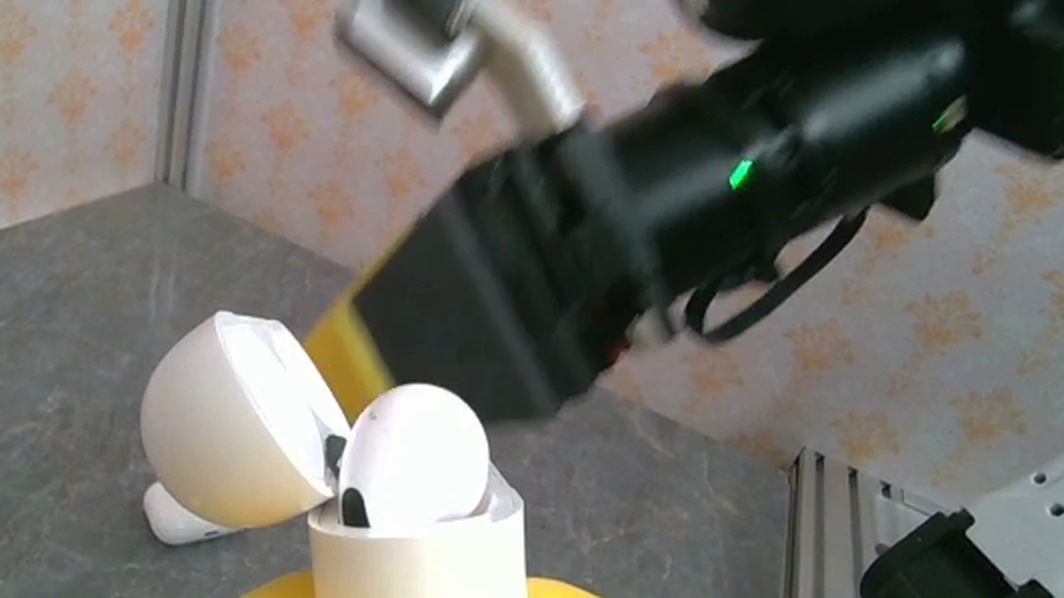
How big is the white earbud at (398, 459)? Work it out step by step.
True size ≈ 1.4 cm
Edges: (343, 459), (489, 459)
Size in pixels = 489 - 343 = 146 px
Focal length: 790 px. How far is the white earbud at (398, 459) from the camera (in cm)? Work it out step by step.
Distance = focal length · true size / size in pixels = 790 · 1.4 / 146 = 7.6 cm
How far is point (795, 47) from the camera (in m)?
0.213
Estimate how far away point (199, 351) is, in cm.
7.1
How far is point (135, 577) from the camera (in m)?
0.427
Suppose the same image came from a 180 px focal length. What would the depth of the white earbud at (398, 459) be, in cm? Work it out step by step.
Distance = focal length · true size / size in pixels = 180 · 1.4 / 146 = 1.7 cm
